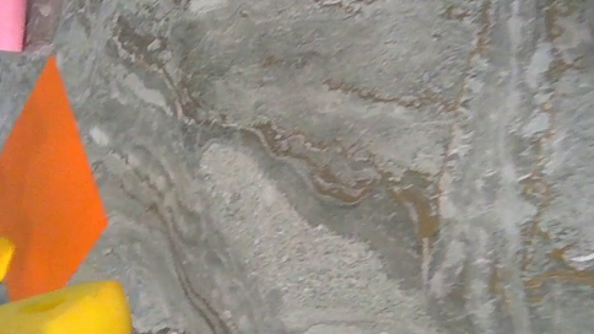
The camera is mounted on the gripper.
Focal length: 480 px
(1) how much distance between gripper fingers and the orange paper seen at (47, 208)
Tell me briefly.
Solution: 17.2 inches, roughly.
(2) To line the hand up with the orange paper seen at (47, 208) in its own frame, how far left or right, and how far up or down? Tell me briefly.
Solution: Shift 11.1 inches left and 7.1 inches down.
